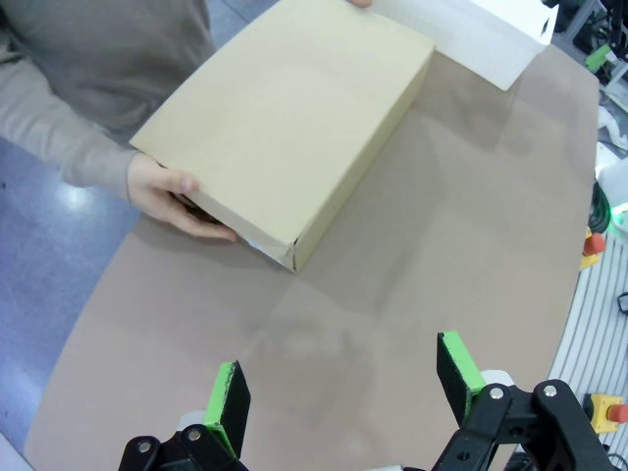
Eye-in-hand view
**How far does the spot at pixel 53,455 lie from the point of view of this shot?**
About 13.3 inches.

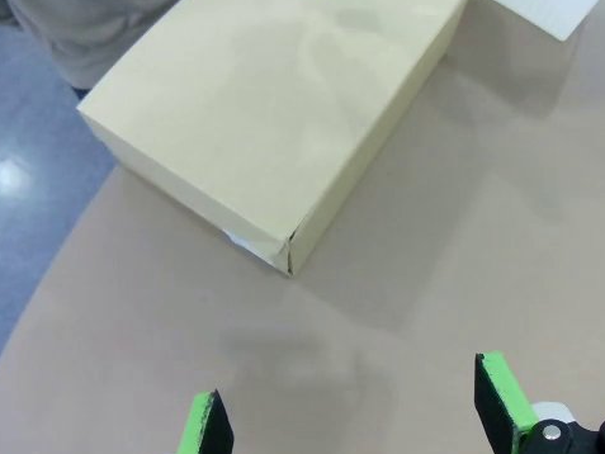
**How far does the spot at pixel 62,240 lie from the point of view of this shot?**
About 52.7 inches.

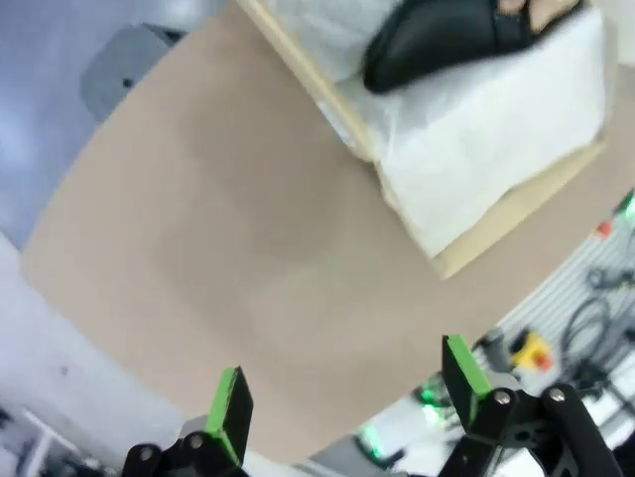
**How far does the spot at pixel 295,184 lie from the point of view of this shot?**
About 16.1 inches.

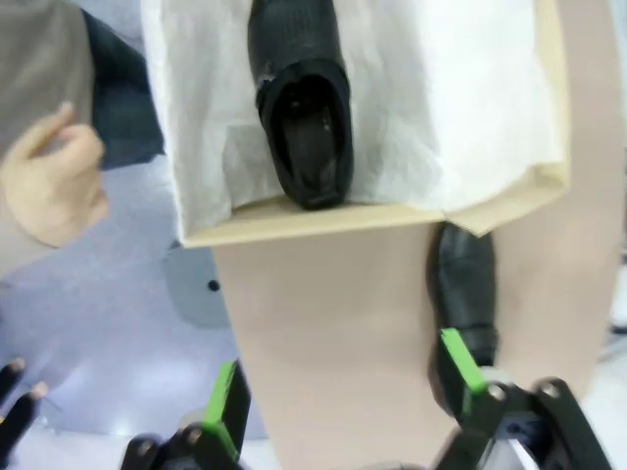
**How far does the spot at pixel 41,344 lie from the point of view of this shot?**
About 55.6 inches.

